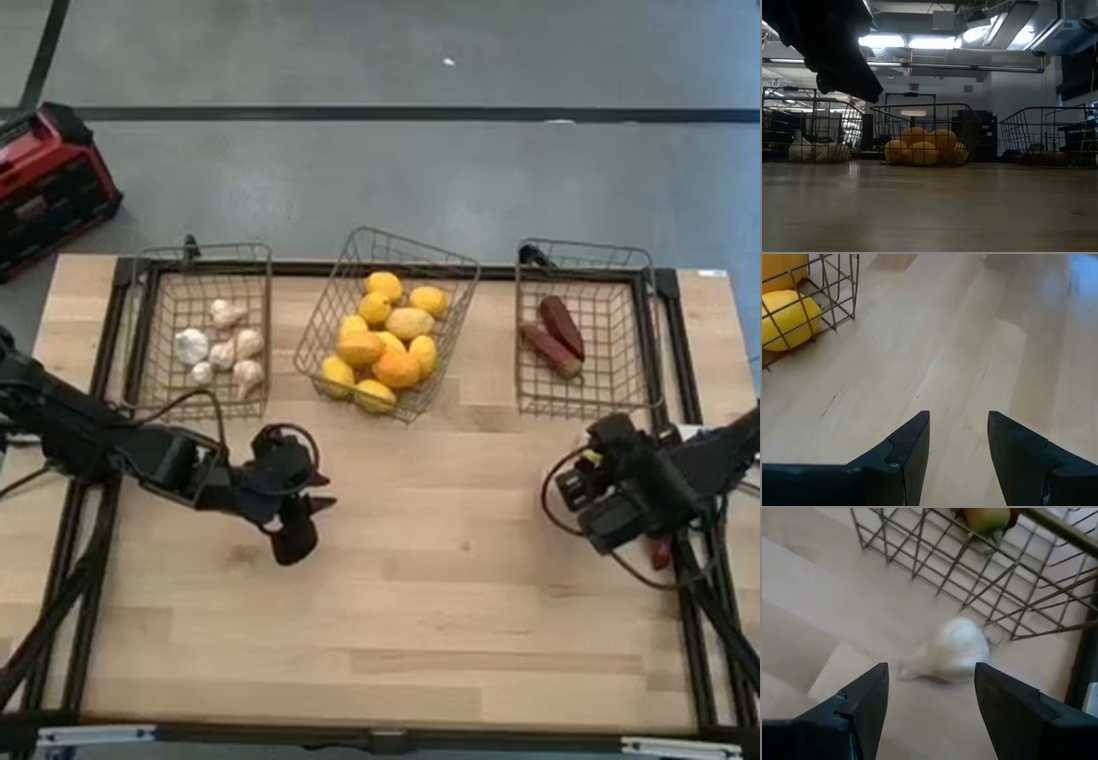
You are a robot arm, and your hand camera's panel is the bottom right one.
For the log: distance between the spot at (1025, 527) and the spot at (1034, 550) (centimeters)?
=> 2.5 centimeters
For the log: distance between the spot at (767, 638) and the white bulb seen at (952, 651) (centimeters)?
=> 14.1 centimeters
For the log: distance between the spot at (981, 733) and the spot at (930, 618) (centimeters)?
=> 9.7 centimeters
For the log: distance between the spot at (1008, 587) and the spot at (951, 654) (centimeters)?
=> 8.6 centimeters
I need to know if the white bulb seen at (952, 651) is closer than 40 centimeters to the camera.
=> yes
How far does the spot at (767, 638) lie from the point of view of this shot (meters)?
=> 0.164 meters
